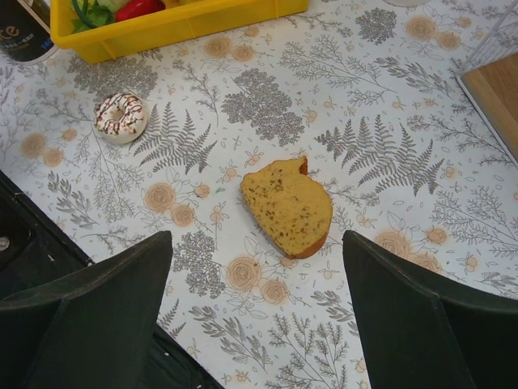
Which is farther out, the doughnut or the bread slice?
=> doughnut
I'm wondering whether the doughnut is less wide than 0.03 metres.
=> no
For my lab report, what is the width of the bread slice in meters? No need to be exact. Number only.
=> 0.08
